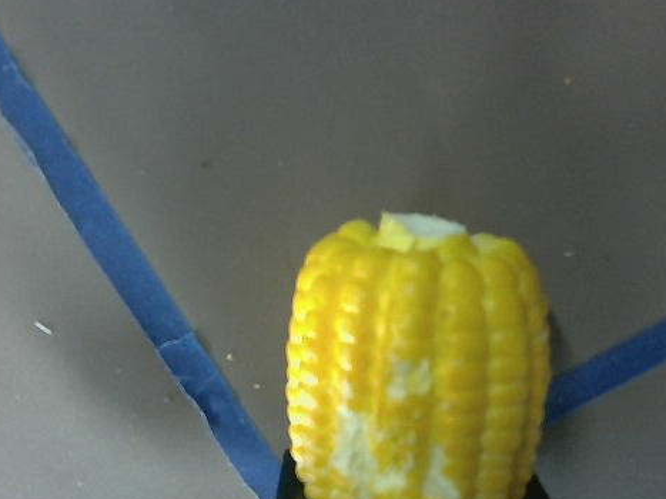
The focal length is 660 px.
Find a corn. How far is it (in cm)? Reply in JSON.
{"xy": [418, 348], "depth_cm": 11.0}
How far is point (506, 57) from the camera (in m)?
0.15
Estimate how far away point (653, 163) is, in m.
0.15
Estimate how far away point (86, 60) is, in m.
0.15
